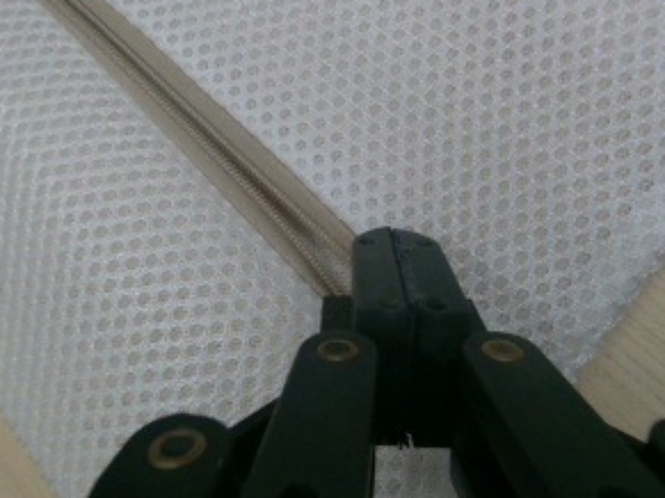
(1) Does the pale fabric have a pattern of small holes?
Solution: Yes, the pale fabric is covered with small holes.
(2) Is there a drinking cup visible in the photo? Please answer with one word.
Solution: No
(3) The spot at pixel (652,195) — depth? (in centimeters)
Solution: 10.3 centimetres
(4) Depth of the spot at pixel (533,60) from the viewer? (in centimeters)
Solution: 11.1 centimetres
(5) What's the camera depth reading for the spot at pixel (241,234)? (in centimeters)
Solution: 10.7 centimetres
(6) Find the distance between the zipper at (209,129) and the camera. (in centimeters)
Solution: 11.2 centimetres
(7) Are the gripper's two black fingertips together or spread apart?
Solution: Together
